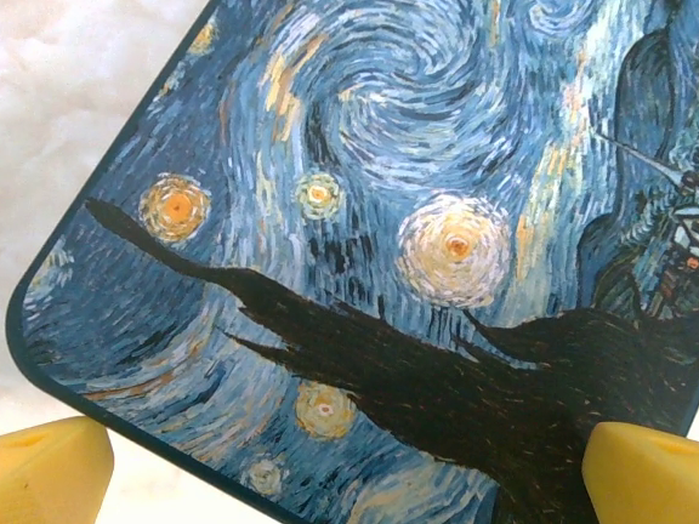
Q: How far is pixel (26,114) from me, looking through this camera? Measure in millimetres. Tell me briefly.
A: The photo places pixel (26,114) at a depth of 163 mm.
Q: How far is pixel (234,35) from me, looking through this camera? Measure in millimetres. Tell me briefly.
A: The photo places pixel (234,35) at a depth of 114 mm.
Q: How far is pixel (526,470) from me, looking through this camera? Measure in millimetres. Tell me briefly.
A: The photo places pixel (526,470) at a depth of 96 mm.
Q: How far is pixel (276,318) from me, looking through this camera? Measure in millimetres. Tell me briefly.
A: The photo places pixel (276,318) at a depth of 102 mm.
